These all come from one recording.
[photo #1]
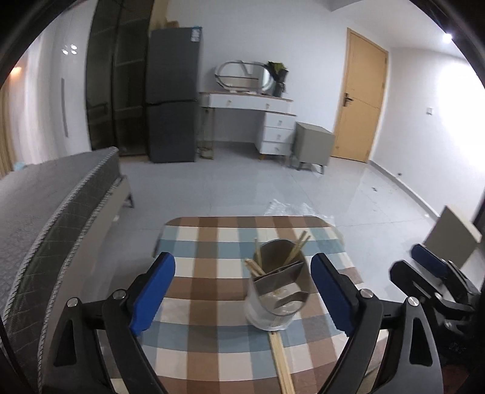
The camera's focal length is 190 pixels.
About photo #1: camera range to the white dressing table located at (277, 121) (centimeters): 173
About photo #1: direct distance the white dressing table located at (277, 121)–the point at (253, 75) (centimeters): 67
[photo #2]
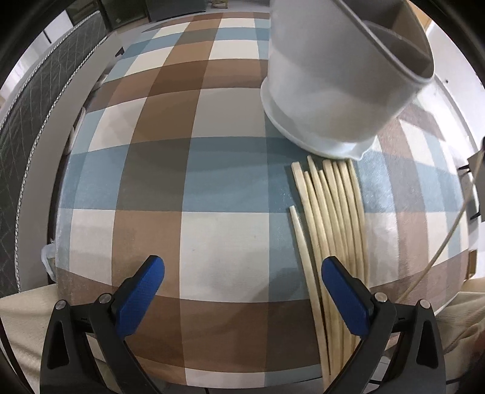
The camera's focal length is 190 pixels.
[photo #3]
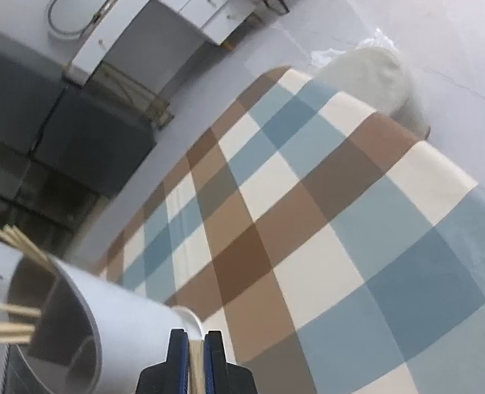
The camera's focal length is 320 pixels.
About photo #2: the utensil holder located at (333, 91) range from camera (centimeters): 7
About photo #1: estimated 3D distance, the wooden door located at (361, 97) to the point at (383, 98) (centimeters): 55
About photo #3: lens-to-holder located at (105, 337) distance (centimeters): 19
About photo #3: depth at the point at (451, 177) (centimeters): 19
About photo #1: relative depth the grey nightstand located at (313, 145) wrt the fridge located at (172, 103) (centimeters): 30
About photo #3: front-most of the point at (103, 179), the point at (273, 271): point at (273, 271)
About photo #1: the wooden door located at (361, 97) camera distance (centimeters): 199
